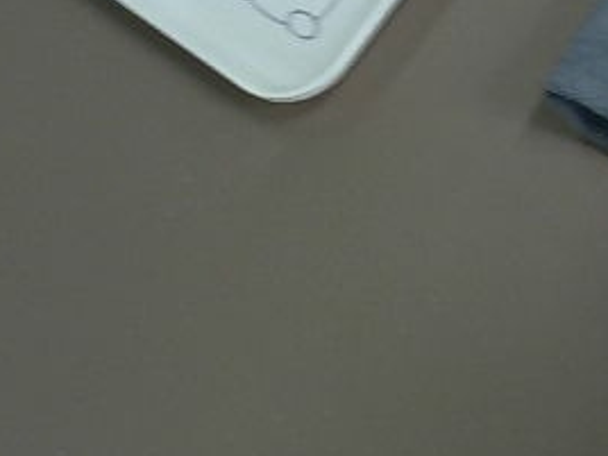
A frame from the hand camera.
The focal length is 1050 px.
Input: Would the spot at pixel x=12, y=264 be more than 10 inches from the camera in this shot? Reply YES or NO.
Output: YES
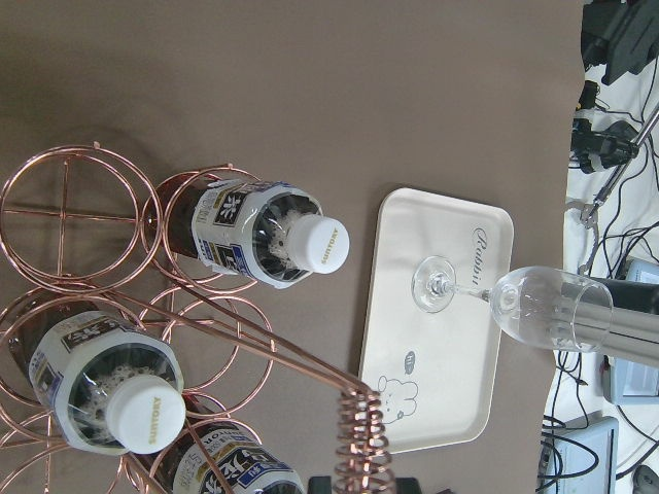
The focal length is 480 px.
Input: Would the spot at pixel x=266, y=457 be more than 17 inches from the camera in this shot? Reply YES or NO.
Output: NO
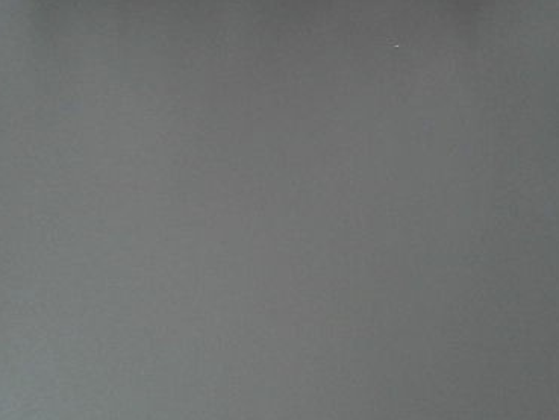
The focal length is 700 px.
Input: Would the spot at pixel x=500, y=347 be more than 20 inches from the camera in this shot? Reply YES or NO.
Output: NO
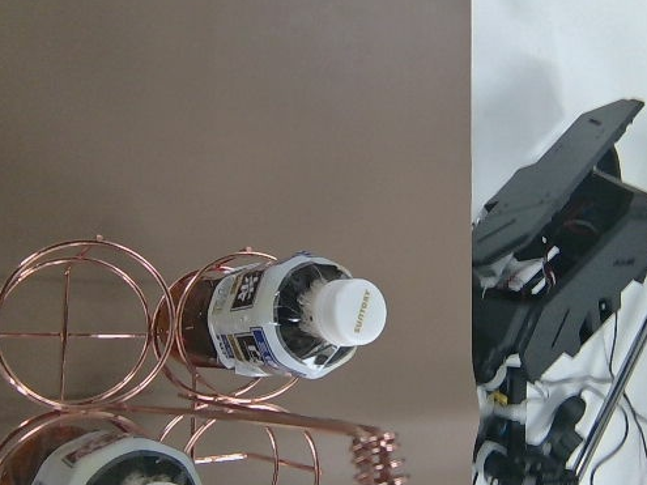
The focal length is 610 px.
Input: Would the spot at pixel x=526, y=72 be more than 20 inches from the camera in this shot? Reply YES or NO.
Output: YES
